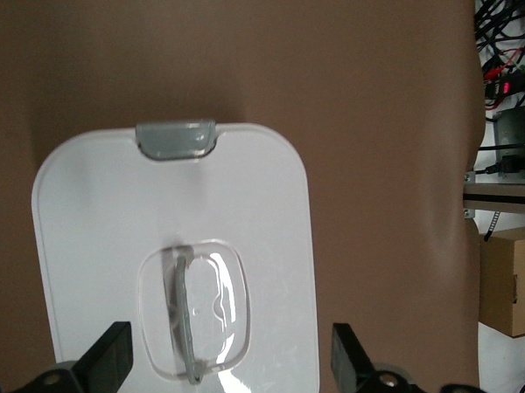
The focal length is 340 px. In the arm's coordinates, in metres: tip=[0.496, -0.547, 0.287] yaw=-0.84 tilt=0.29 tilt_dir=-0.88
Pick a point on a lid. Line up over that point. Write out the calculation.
Lid: pixel (186, 246)
Where the gripper would land: (195, 268)
Error right in the image ≈ -0.007 m
Error up in the image ≈ 0.021 m
Image right, in the arm's axes = (cos(yaw), sin(yaw)) = (cos(-0.84), sin(-0.84)) = (0.667, -0.745)
Image up, in the arm's axes = (-sin(yaw), cos(yaw)) = (0.745, 0.667)
Move = error right × image right + error up × image up = -0.007 × (0.667, -0.745) + 0.021 × (0.745, 0.667) = (0.011, 0.019) m
Target = tip + move = (0.496, -0.547) + (0.011, 0.019) = (0.507, -0.528) m
Distance to move = √(0.011² + 0.019²) = 0.022 m
Lined up already (within 0.02 m)? 0.022 ≥ 0.02, so no
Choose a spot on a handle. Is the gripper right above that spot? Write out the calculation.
Handle: pixel (192, 368)
Where the gripper would land: (195, 268)
Error right in the image ≈ -0.007 m
Error up in the image ≈ -0.086 m
Image right, in the arm's axes = (cos(yaw), sin(yaw)) = (cos(-0.84), sin(-0.84)) = (0.667, -0.745)
Image up, in the arm's axes = (-sin(yaw), cos(yaw)) = (0.745, 0.667)
Move = error right × image right + error up × image up = -0.007 × (0.667, -0.745) + (-0.086) × (0.745, 0.667) = (-0.069, -0.052) m
Target = tip + move = (0.496, -0.547) + (-0.069, -0.052) = (0.427, -0.599) m
Distance to move = √((-0.069)² + (-0.052)²) = 0.086 m
Lined up (within 0.02 m)? 0.086 ≥ 0.02, so no
